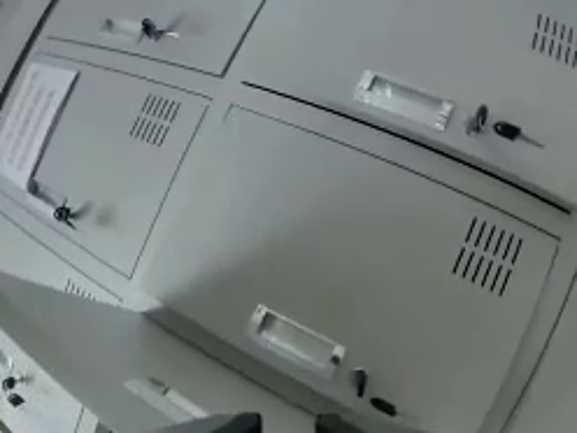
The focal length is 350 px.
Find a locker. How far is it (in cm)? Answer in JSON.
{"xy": [357, 275], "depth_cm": 36.7}
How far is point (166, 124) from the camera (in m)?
0.44
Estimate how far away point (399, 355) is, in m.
0.35
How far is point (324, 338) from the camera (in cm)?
36.5
